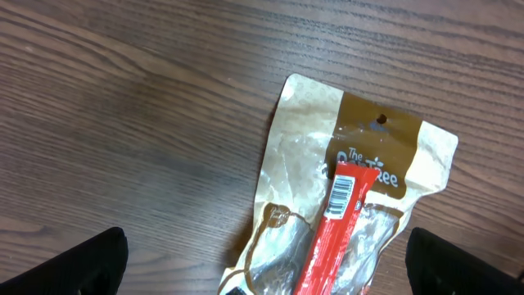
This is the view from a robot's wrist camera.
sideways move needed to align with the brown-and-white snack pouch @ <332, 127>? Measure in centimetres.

right by 5.2 centimeters

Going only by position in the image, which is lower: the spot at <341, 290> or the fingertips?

the spot at <341, 290>

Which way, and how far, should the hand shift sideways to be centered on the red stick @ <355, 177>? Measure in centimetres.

right by 6.7 centimeters

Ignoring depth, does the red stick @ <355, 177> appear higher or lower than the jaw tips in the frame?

higher

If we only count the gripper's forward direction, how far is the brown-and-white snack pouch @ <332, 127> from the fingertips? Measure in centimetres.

approx. 11.5 centimeters

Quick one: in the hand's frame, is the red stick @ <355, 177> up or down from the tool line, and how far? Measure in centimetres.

down by 3.0 centimeters

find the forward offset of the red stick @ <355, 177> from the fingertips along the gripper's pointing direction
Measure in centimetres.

approx. 9.1 centimeters

